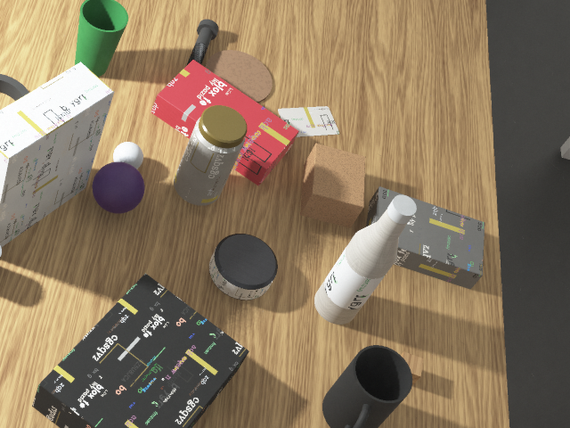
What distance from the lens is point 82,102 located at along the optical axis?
4.093 feet

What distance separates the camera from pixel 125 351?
1.240 meters

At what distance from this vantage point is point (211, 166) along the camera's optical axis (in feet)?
4.565

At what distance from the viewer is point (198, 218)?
1453 mm

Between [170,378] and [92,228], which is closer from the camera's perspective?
[170,378]

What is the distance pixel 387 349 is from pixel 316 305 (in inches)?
6.21

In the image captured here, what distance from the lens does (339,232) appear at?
4.981ft

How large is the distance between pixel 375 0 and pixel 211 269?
0.663 m

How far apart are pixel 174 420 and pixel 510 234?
1.627 metres

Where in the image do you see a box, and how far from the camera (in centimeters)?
[142,366], 123.5 centimeters

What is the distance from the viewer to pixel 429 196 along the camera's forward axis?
161.3 centimetres

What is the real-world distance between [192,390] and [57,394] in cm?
15.3

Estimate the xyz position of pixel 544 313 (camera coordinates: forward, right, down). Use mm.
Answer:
(2566, 613, 234)

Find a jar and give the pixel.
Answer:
[210,155]

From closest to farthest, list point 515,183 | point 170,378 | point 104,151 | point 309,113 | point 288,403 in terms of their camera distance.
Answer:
1. point 170,378
2. point 288,403
3. point 104,151
4. point 309,113
5. point 515,183

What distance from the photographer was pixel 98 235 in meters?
1.387

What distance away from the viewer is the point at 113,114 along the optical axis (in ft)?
4.952

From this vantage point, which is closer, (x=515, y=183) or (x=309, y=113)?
(x=309, y=113)

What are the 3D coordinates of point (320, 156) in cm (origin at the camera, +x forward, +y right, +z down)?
(151.6, 4.9, -8.0)
